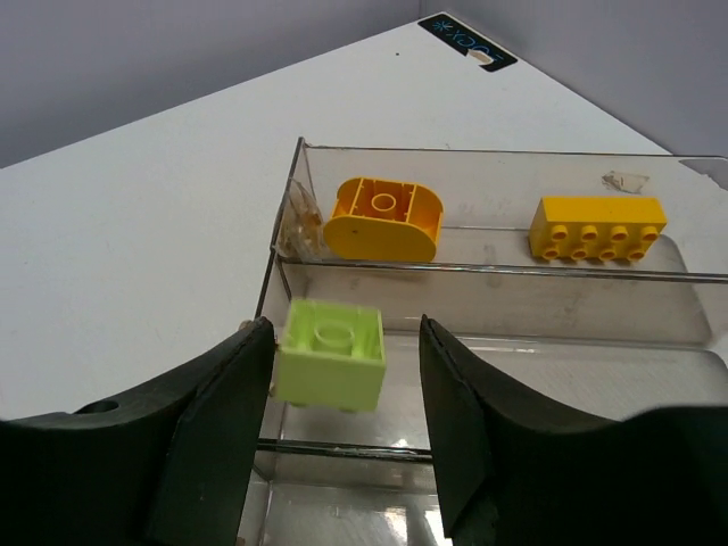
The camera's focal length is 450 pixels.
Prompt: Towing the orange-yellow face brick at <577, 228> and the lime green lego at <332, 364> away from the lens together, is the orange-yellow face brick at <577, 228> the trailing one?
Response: no

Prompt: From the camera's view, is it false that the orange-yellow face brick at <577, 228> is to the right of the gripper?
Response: no

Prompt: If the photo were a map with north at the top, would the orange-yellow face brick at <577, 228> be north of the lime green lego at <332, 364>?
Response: yes

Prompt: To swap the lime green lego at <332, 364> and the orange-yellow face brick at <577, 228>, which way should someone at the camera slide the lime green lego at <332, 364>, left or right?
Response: right

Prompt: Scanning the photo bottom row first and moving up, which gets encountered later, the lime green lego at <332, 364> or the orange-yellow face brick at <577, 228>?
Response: the orange-yellow face brick

